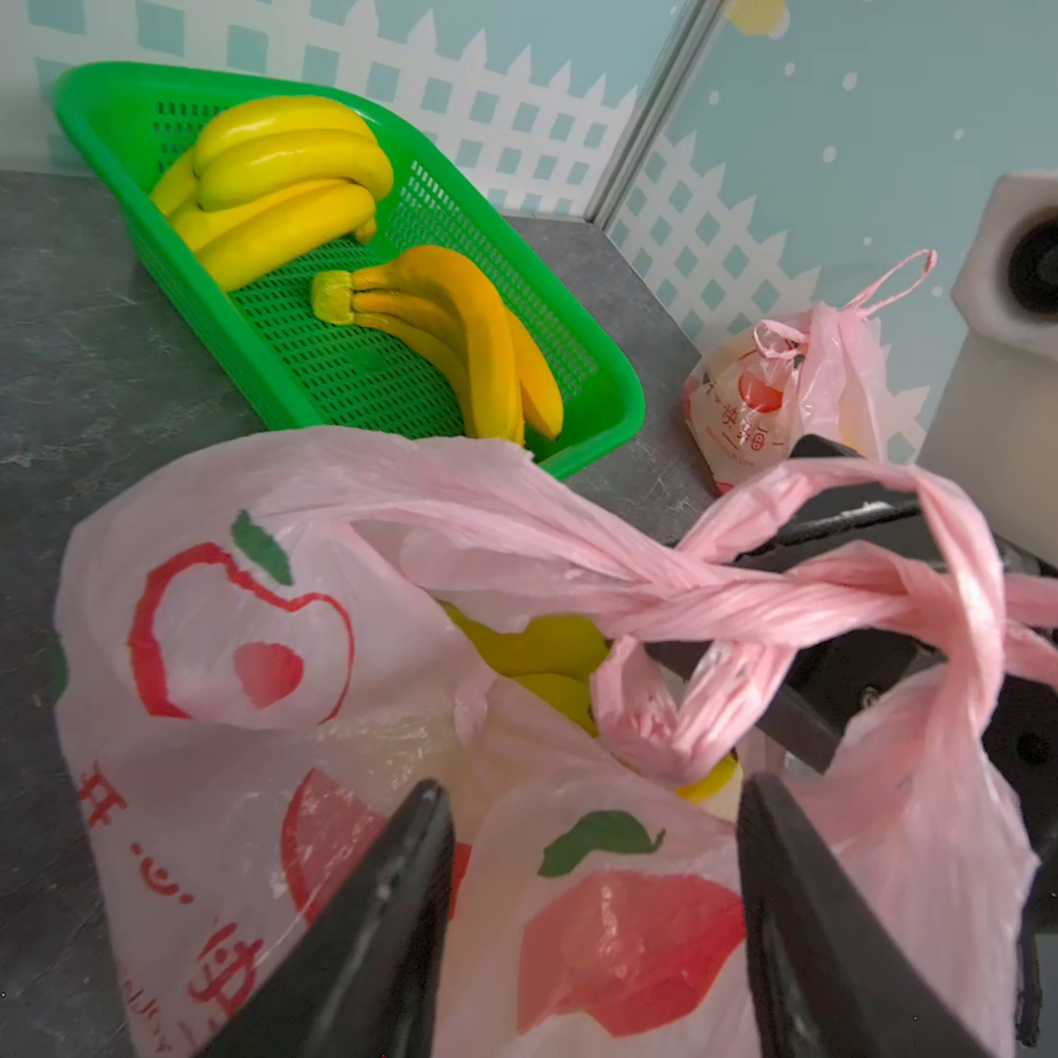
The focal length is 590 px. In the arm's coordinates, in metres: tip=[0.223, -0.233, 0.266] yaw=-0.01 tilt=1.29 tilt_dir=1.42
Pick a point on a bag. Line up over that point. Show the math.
Bag: pixel (279, 684)
Spot straight below the gripper: (330, 1037)
Gap right in the picture ≈ -0.055 m
Gap up in the picture ≈ 0.036 m
Picture right, in the arm's axes = (cos(yaw), sin(yaw)) = (cos(-0.01), sin(-0.01)) = (1.000, -0.010)
Picture up, in the arm's axes = (-sin(yaw), cos(yaw)) = (0.010, 1.000)
Move = gap right × picture right + gap up × picture up = -0.055 × (1.000, -0.010) + 0.036 × (0.010, 1.000) = (-0.055, 0.037) m
Target = tip + move = (0.223, -0.233) + (-0.055, 0.037) = (0.168, -0.196) m
Length of the move = √((-0.055)² + 0.037²) = 0.066 m
Already lined up (within 0.02 m)? 0.066 ≥ 0.02, so no
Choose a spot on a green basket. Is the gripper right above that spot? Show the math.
Green basket: pixel (380, 392)
Spot straight below the gripper: (330, 1037)
Gap right in the picture ≈ -0.076 m (measured parallel to the ground, though from here the point appears right of the landing spot)
Gap up in the picture ≈ 0.360 m
Picture right, in the arm's axes = (cos(yaw), sin(yaw)) = (cos(-0.01), sin(-0.01)) = (1.000, -0.010)
Picture up, in the arm's axes = (-sin(yaw), cos(yaw)) = (0.010, 1.000)
Move = gap right × picture right + gap up × picture up = -0.076 × (1.000, -0.010) + 0.360 × (0.010, 1.000) = (-0.072, 0.361) m
Target = tip + move = (0.223, -0.233) + (-0.072, 0.361) = (0.151, 0.128) m
Length of the move = √((-0.072)² + 0.361²) = 0.368 m
Lined up (within 0.02 m)? 0.368 ≥ 0.02, so no
